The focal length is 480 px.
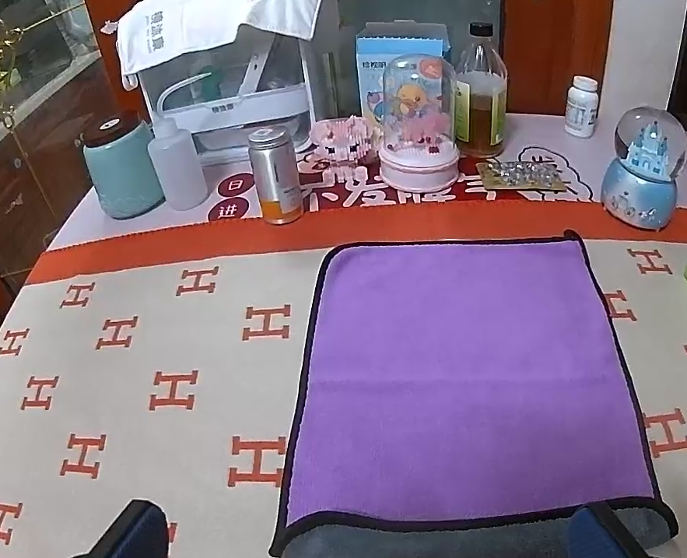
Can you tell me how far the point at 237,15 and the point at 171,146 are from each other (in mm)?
193

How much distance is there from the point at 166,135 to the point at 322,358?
38.3cm

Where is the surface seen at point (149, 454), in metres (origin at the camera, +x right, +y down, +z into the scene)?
(-0.169, 0.144, 0.369)

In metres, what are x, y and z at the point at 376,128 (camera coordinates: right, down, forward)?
(0.044, -0.211, 0.644)

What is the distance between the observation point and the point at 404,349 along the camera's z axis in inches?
16.45

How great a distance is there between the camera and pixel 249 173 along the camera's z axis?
27.65 inches

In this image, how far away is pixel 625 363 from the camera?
1.253ft

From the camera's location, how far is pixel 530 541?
0.267 meters

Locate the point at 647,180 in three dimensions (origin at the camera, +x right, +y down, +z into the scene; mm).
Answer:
(359, -135, 487)

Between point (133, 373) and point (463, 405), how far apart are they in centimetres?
31.5

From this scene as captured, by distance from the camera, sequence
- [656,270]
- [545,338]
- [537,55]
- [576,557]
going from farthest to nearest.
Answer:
[537,55] > [656,270] > [545,338] > [576,557]

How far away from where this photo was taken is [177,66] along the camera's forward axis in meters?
0.628

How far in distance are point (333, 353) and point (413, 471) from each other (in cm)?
13.3

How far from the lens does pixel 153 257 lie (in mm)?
575

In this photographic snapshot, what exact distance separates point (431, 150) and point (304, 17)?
24.4 cm

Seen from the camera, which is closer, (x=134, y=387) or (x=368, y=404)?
(x=368, y=404)

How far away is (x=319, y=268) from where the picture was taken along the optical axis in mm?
496

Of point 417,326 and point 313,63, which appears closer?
point 417,326

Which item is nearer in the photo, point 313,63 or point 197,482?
point 197,482

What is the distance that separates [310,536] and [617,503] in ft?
0.721

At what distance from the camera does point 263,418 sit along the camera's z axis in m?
0.386

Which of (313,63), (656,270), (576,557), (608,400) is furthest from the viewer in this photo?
(313,63)

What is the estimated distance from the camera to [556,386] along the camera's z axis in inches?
14.62
